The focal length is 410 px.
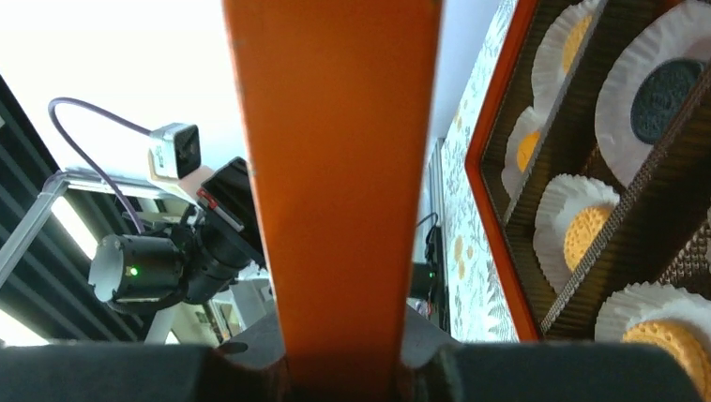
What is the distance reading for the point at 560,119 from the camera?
0.30 metres

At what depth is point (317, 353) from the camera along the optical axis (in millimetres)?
80

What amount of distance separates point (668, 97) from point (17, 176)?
2.92 meters

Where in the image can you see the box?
[500, 168]

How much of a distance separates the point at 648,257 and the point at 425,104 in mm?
241

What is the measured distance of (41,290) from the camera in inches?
109.11

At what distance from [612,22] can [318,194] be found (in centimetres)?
29.6

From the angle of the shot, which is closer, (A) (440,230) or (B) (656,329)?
(B) (656,329)

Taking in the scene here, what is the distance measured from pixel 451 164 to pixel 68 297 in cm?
322.9

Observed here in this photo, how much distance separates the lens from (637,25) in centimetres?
26.3

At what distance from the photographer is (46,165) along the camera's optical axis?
2395 mm

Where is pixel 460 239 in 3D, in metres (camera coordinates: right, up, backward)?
(0.154, -0.057, -0.598)

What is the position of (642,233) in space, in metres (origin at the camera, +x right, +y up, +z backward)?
(0.160, -0.018, -0.226)

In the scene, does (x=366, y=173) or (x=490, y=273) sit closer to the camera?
(x=366, y=173)

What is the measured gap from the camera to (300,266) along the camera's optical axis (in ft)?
0.22

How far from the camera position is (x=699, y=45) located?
221mm

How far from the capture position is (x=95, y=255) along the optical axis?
350mm

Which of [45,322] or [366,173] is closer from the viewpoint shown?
[366,173]
